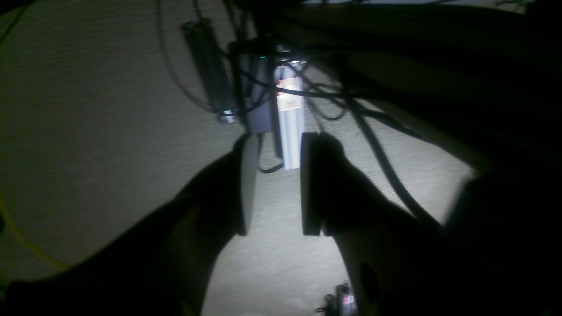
**Question:** Between the point at (x=120, y=169) and the point at (x=444, y=164), which is nearer the lens?
**Answer:** point at (x=120, y=169)

**Question:** Guess how far the point at (x=115, y=117) is from the lens. In millimeters, please. Number only.
**Answer:** 664

**Question:** The point at (x=42, y=230) or the point at (x=71, y=80), farther from camera?
**Answer:** point at (x=42, y=230)

**Question:** So how far away from us is the point at (x=10, y=210) in this picture (millimeters)? Number only.
**Answer:** 734

**Question:** I'm wondering how far the point at (x=42, y=230) is from the point at (x=148, y=205). In millimeters, please. Number only.
**Answer:** 356

**Question:** Distance from the point at (x=10, y=210) to the point at (x=115, y=117) (millimeters)? Number only.
**Answer:** 487

**Question:** Give me the depth of the point at (x=148, y=205). In millimeters, please. Number only.
**Answer:** 813

